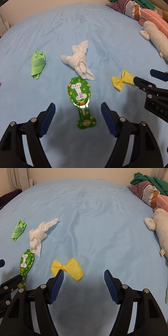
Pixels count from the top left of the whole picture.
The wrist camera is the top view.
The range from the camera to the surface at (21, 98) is 14.9 cm.
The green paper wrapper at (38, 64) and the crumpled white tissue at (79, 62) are 10.1 cm apart.
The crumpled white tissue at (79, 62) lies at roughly 16.5 cm from the camera.
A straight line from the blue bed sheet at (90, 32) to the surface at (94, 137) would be 31.5 cm long.
